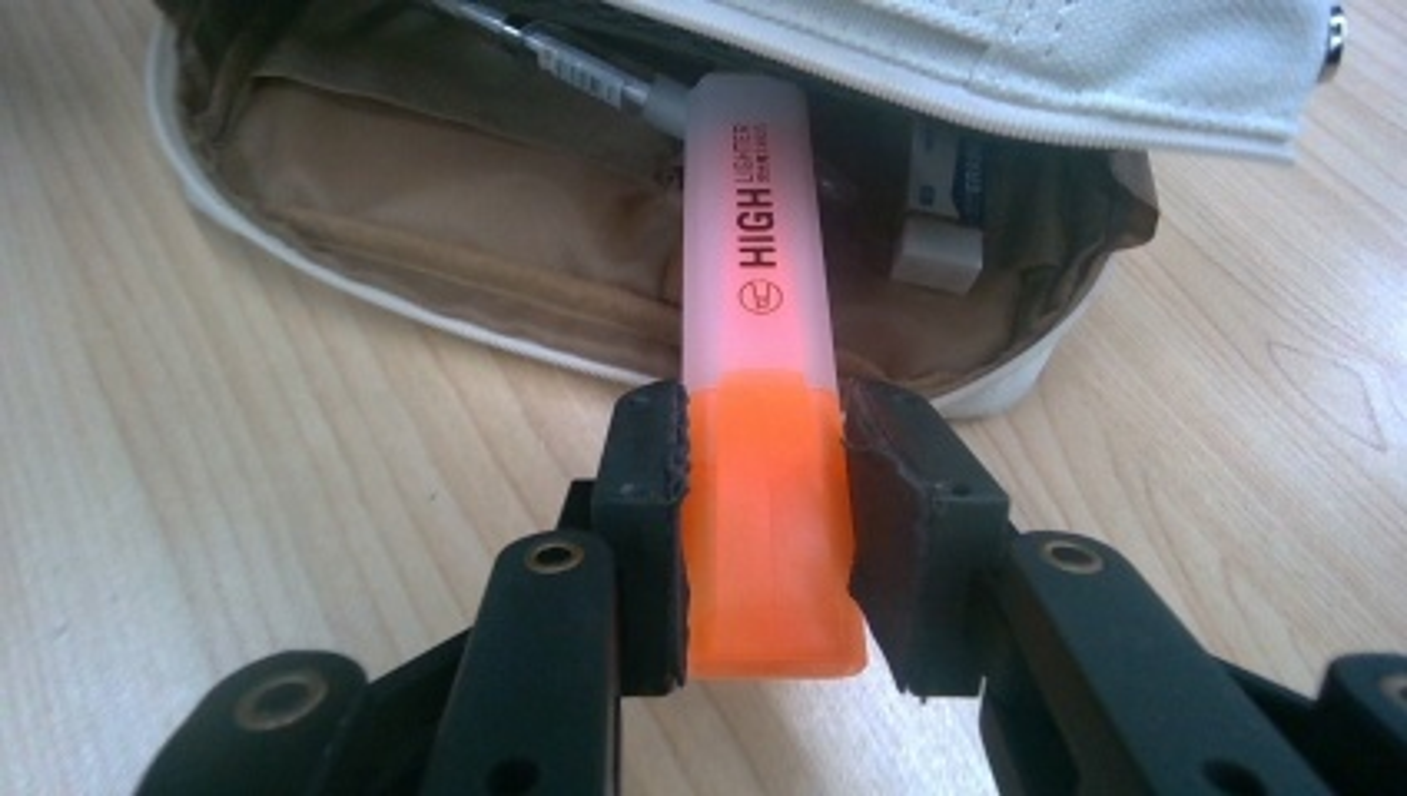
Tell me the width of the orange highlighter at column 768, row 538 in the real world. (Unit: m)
0.020 meters
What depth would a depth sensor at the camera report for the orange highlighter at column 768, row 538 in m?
0.082 meters
